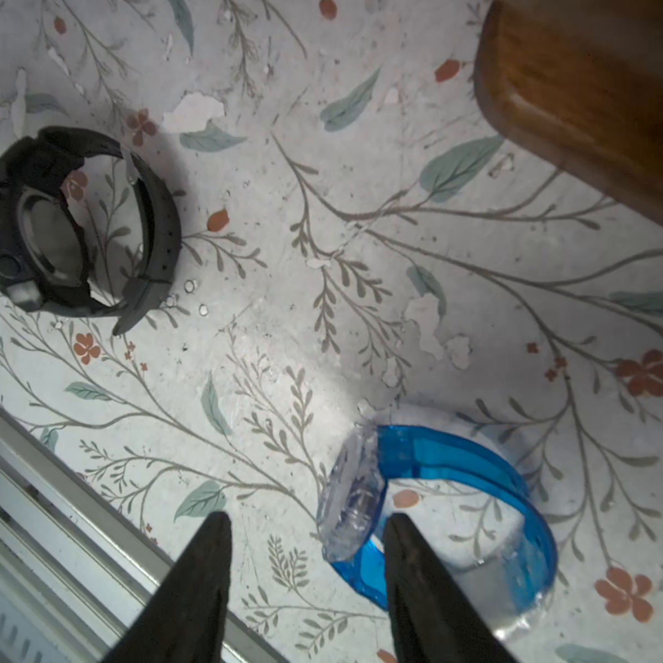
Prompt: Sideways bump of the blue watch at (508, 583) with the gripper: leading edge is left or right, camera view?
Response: right

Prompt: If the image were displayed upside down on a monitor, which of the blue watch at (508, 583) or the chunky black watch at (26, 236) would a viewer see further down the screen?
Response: the chunky black watch

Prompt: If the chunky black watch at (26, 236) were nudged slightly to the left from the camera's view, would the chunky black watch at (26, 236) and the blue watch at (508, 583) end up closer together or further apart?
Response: further apart

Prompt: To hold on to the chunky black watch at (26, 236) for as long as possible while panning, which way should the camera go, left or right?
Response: left

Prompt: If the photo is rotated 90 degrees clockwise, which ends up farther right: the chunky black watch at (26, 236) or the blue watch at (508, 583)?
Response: the chunky black watch

